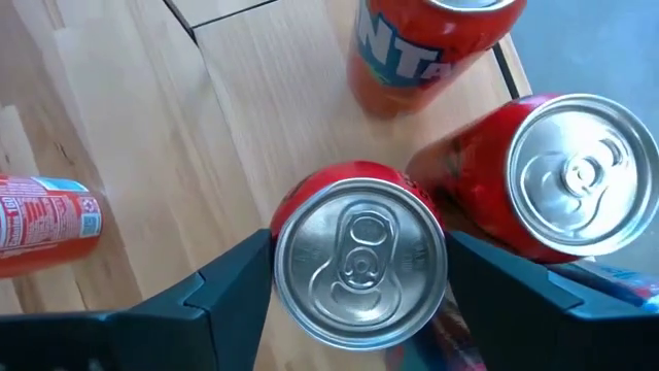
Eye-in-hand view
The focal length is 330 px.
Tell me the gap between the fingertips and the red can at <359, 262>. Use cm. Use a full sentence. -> The gap from the gripper tips to the red can at <359, 262> is around 0.9 cm.
